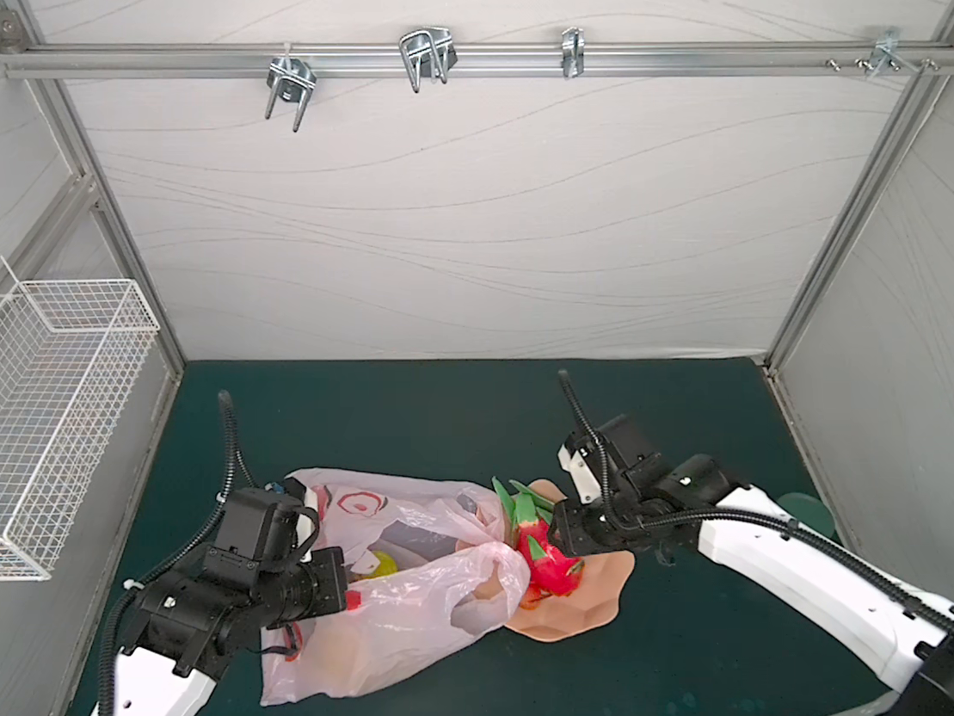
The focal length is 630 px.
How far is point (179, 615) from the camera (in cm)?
47.9
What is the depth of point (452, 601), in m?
0.701
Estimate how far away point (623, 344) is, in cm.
124.6
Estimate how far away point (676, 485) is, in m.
0.579
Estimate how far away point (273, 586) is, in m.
0.582
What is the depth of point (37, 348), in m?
0.804
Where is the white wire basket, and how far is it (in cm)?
(22, 395), 75.9 cm
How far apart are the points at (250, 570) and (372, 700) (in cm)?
34.7
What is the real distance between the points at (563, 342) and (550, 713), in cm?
69.3
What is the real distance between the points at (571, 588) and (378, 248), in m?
0.647
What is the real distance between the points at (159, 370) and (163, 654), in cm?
90.8
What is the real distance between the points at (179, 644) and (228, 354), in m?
0.878
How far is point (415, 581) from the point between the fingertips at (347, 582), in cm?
8.9
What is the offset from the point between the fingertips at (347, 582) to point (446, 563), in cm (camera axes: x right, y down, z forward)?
11.8, -2.9, -2.8
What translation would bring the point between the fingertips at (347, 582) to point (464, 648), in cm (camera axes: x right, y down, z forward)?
13.9, 8.5, 2.0
